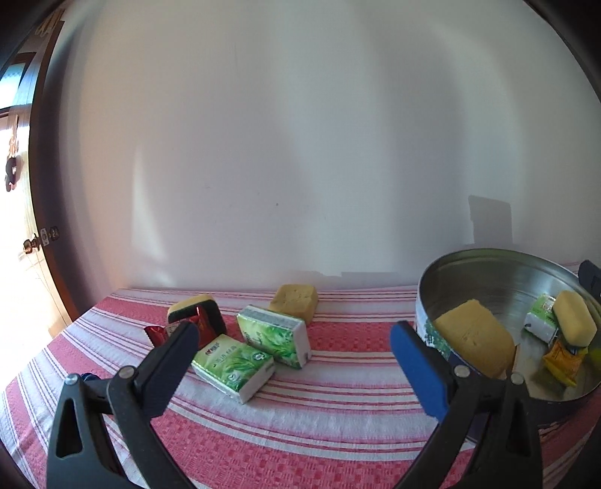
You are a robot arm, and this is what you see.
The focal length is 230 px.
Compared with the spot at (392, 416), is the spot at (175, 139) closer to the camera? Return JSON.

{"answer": false}

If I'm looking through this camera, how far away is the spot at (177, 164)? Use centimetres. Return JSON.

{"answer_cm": 33.9}

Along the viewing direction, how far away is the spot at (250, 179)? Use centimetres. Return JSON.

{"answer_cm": 32.5}

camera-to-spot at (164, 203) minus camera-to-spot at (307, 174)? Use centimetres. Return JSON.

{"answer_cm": 6.8}

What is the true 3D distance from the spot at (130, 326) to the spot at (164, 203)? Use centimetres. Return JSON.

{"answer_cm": 23.3}

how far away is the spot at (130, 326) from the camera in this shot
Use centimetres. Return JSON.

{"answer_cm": 31.2}

